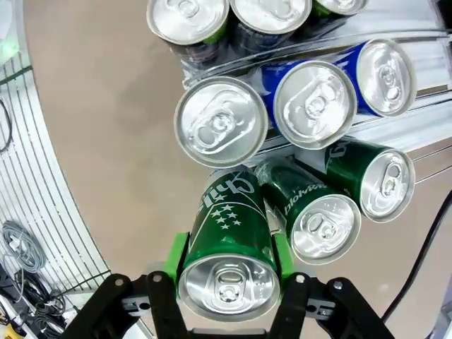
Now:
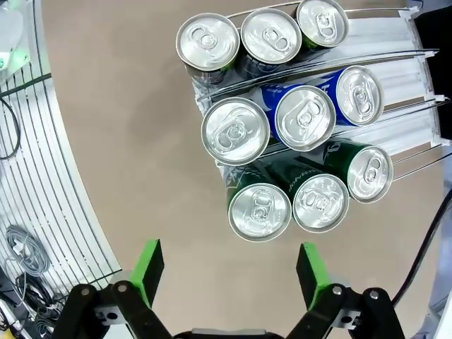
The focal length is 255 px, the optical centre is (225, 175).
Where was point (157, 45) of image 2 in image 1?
[142, 24]
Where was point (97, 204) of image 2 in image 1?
[83, 203]
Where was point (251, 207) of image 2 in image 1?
hidden
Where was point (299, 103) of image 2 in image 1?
[307, 85]
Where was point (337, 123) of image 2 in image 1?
[358, 112]
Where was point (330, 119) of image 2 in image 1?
[349, 107]
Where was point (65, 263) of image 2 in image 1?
[61, 260]
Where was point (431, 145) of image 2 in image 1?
out of view
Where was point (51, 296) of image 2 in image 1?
[49, 293]
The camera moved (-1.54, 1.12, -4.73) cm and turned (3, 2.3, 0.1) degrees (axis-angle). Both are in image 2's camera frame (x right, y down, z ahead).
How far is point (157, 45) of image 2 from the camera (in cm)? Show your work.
Match in image 1: (142, 24)
Lens distortion: too large to triangulate
Depth ≈ 29.8 cm
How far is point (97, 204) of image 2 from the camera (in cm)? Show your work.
Match in image 1: (83, 203)
Lens distortion: too large to triangulate
Depth ≈ 34.4 cm
